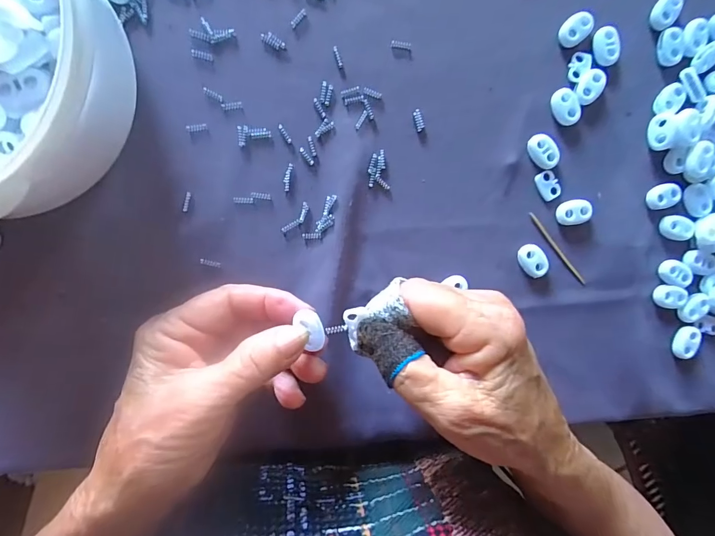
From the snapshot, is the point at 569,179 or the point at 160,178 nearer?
the point at 160,178

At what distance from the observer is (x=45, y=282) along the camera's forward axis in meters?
0.228

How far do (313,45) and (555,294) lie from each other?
218 mm

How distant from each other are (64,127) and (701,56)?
0.351 m

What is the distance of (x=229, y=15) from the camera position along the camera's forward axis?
8.65 inches

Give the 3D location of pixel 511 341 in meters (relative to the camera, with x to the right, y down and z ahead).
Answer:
(0.065, 0.031, 0.162)

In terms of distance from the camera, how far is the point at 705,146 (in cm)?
24.0

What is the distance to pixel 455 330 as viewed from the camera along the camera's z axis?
0.552ft

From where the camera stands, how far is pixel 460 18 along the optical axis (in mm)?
230

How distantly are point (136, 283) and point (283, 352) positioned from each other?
11.2 centimetres

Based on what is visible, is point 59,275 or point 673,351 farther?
point 673,351

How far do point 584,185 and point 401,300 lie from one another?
0.527 ft

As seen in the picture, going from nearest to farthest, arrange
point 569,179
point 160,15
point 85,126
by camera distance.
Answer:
point 85,126 → point 160,15 → point 569,179

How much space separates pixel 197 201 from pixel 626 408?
31.3 cm

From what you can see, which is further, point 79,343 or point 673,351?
point 673,351

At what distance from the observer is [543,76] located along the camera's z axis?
9.47 inches

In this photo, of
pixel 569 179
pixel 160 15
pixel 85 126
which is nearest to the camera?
pixel 85 126

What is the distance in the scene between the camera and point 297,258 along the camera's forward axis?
23.6 cm

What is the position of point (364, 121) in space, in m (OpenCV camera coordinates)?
(0.004, -0.089, 0.232)

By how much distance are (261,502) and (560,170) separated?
0.269 meters

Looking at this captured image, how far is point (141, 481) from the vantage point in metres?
0.163

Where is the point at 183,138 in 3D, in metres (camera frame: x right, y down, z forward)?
(-0.101, -0.075, 0.223)

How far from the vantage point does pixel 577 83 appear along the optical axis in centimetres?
23.8
